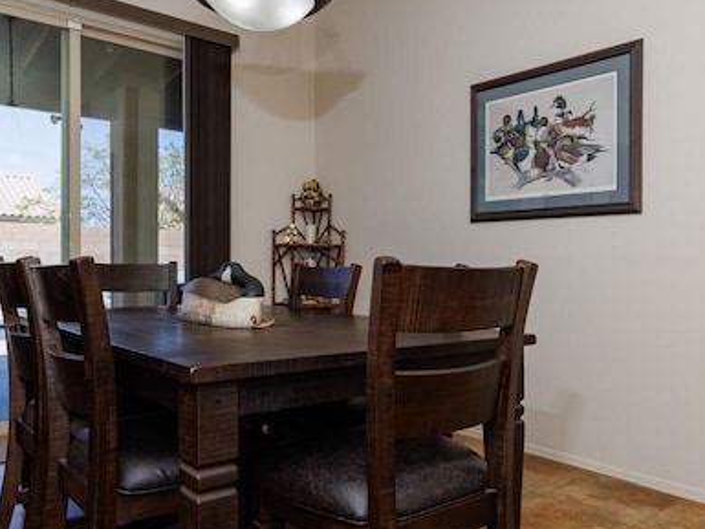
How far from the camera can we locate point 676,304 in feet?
7.99

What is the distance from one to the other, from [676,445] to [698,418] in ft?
0.49

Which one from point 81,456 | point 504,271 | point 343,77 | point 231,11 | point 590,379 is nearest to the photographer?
point 504,271

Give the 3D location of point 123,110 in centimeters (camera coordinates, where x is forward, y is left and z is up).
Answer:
(373, 134, 90)

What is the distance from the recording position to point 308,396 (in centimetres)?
127

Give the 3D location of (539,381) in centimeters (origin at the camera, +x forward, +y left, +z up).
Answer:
(295, -91, -57)

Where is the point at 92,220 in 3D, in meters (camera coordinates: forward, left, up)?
(3.58, 1.47, 0.24)

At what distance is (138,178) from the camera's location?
3.77 meters

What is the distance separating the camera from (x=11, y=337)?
1.80 m

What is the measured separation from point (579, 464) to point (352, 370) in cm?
189

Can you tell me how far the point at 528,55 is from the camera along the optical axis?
300 cm

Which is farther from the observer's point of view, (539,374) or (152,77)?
(152,77)

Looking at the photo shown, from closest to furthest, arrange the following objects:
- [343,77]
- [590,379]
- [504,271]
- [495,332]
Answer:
1. [504,271]
2. [495,332]
3. [590,379]
4. [343,77]

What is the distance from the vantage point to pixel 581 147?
2745mm

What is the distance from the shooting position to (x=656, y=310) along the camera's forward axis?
8.21 ft

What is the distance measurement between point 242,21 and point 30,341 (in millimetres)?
1403

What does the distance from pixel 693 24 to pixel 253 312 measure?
6.66ft

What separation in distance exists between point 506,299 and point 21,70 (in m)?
3.22

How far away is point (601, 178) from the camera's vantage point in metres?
2.67

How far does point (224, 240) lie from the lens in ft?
12.8

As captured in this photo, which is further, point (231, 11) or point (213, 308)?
point (231, 11)

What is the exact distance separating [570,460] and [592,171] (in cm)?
132

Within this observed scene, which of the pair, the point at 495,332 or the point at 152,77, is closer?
the point at 495,332
